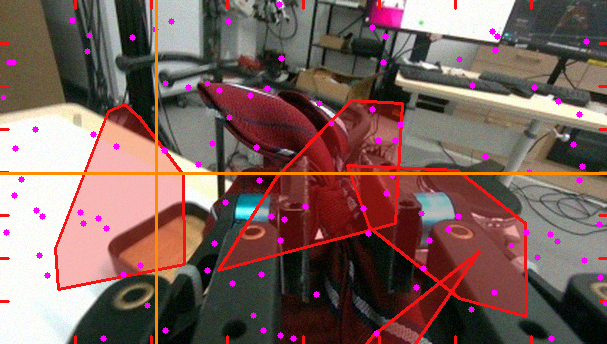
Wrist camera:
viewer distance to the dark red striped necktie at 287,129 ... 113 millimeters
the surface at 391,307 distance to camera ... 85 millimeters
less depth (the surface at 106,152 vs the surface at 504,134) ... The surface at 106,152
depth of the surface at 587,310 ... 51 millimeters
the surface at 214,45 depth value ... 2735 millimeters
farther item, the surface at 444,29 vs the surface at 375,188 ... The surface at 444,29
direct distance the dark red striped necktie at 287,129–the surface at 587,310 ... 90 millimeters
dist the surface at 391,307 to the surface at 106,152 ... 509 millimeters
